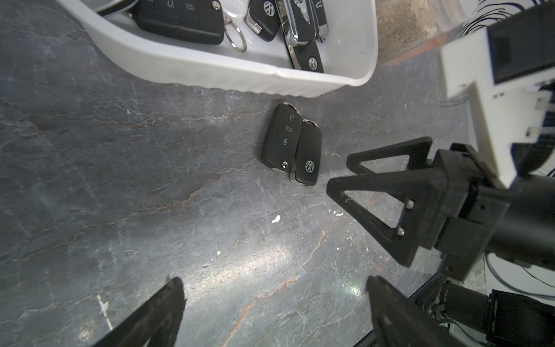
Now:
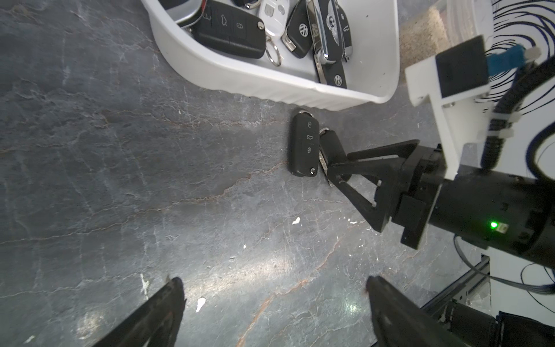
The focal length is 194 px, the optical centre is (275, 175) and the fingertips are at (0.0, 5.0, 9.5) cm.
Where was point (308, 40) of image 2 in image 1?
[276, 20]
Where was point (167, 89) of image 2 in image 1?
[110, 86]
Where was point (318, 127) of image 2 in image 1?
[300, 119]
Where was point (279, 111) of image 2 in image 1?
[249, 102]
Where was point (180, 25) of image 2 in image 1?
[112, 9]
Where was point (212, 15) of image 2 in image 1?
out of view
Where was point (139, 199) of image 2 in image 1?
[87, 214]
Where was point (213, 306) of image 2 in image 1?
[187, 319]
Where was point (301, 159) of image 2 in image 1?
[275, 152]
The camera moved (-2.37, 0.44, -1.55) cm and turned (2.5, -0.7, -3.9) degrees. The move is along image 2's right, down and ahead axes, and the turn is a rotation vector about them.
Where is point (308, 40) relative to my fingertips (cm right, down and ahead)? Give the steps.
Match in image 1: (276, 20)
Lens distortion: small
Without the rotation = (276, 20) rotated by (-2.5, 0.7, 3.9) degrees = (288, 34)
Shift in x = 288 - 308 = -20 px
Pixels from centre = 288 - 275 = 13 px
Depth = (focal length × move right - pixels from centre × move ahead) / shift = (194 × (-2.37) - 13 × (-1.55)) / (-20) = (-459.78 - (-20.15)) / (-20) = -439.63 / (-20) = 22.0 cm
Right of the camera ≈ 3.8 cm
Down from the camera ≈ -14.3 cm
From the fingertips = (right, down, depth) - fingertips = (3.8, -14.3, 22.0) - (0.0, 5.0, 9.5) = (3.8, -19.3, 12.5) cm
If I closed now, would that point be between the fingertips? no
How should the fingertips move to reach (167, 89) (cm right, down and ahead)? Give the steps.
Match in image 1: (110, 86)
Lens distortion: small
Without the rotation = (110, 86) rotated by (-2.5, 0.7, 3.9) degrees = (123, 86)
Shift in x = 123 - 167 = -44 px
Pixels from centre = 123 - 275 = -152 px
Depth = (focal length × move right - pixels from centre × move ahead) / shift = (194 × (-2.37) - (-152) × (-1.55)) / (-44) = (-459.78 - 235.6) / (-44) = -695.38 / (-44) = 15.8 cm
Right of the camera ≈ -8.8 cm
Down from the camera ≈ -6.5 cm
From the fingertips = (right, down, depth) - fingertips = (-8.8, -6.5, 15.8) - (0.0, 5.0, 9.5) = (-8.8, -11.5, 6.3) cm
If I closed now, would that point be between the fingertips? no
